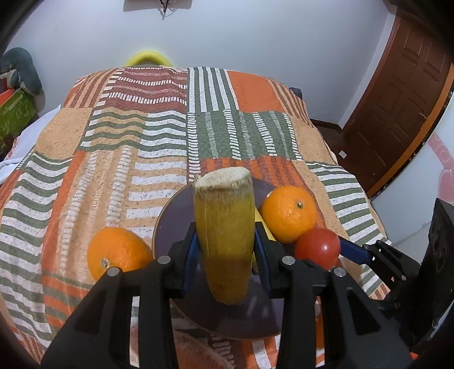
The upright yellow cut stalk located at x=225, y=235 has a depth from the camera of 86 millimeters.
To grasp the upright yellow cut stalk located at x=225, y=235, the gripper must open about 31 millimeters.
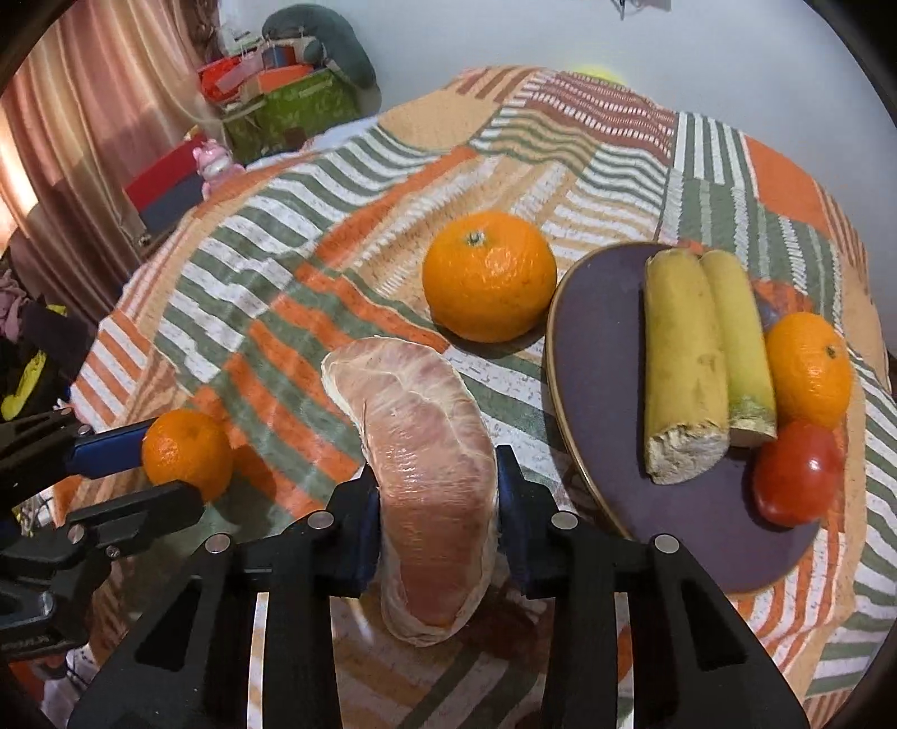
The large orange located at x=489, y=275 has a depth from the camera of 132 millimeters.
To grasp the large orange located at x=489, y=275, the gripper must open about 58 millimeters.
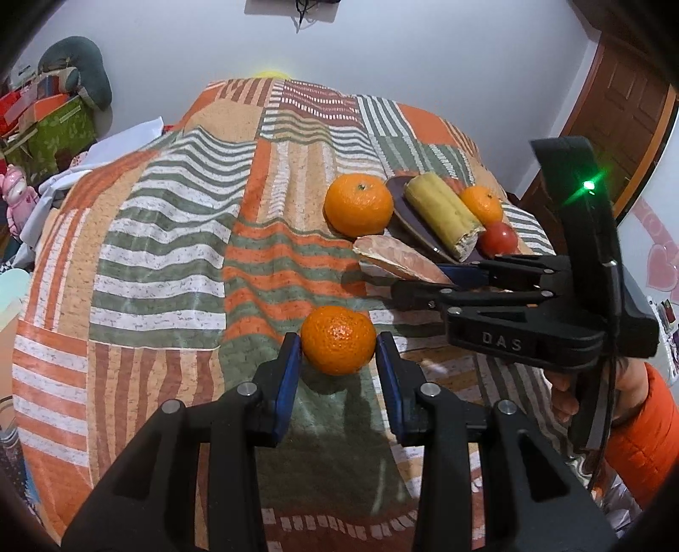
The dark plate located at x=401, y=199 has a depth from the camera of 284 millimeters.
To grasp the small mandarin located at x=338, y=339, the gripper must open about 33 millimeters.
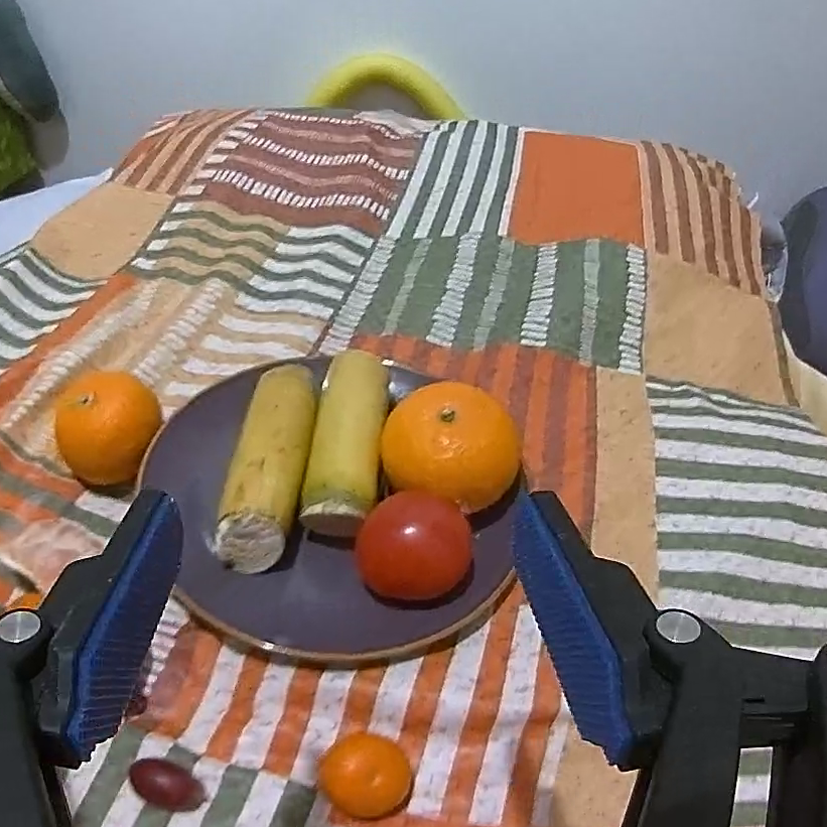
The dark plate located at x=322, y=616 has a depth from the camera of 247 millimeters.
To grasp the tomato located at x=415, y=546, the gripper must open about 48 millimeters.
